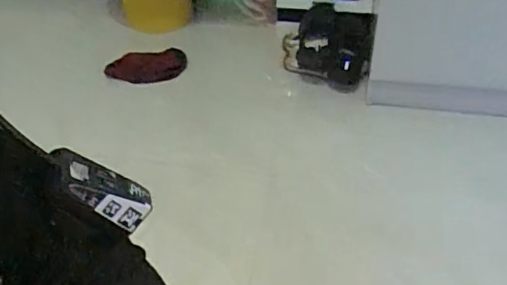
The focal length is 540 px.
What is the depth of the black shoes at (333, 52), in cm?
155.3
